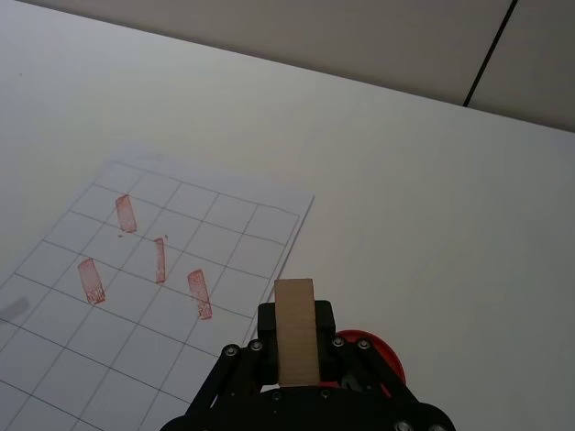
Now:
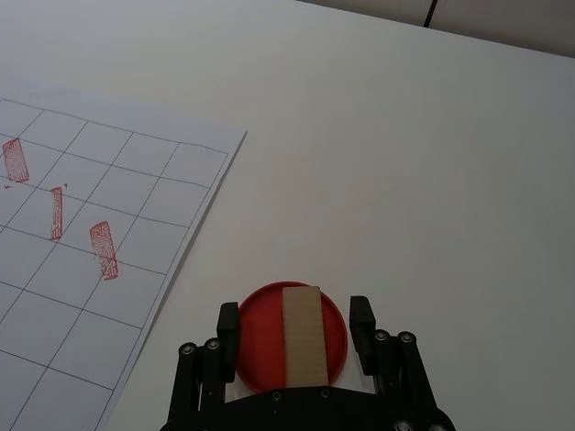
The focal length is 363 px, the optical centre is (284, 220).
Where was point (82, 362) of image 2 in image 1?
[186, 388]
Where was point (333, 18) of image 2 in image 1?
[385, 97]
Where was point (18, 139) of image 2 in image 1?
[127, 196]
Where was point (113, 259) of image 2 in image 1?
[207, 302]
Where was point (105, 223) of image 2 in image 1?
[200, 271]
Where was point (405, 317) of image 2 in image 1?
[453, 367]
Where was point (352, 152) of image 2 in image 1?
[404, 218]
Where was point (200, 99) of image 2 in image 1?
[274, 166]
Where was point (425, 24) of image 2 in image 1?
[465, 103]
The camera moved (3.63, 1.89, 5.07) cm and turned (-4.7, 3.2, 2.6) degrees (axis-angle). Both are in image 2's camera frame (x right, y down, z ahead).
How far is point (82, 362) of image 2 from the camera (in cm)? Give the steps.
Same point in image 1: (186, 388)
Lens distortion: small
With the camera's turn undone = (186, 388) rotated by (4.7, -3.2, -2.6) degrees = (175, 360)
Disparity in x = 175 - 82 = 93 px
Pixels from centre = 175 - 284 = -109 px
Depth = (focal length * move right - pixels from centre * move ahead) / disparity = (363 * 3.63 - (-109) * 5.07) / 93 = (1317.69 - (-552.63)) / 93 = 1870.32 / 93 = 20.1 cm
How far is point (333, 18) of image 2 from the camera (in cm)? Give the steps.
Same point in image 1: (385, 97)
Lens distortion: small
With the camera's turn undone = (385, 97) rotated by (4.7, -3.2, -2.6) degrees = (360, 61)
Disparity in y = 61 - 18 = 43 px
Pixels from centre = 61 - 220 = -159 px
Depth = (focal length * move down - pixels from centre * move ahead) / disparity = (363 * 1.89 - (-159) * 5.07) / 43 = (686.07 - (-806.13)) / 43 = 1492.2 / 43 = 34.7 cm
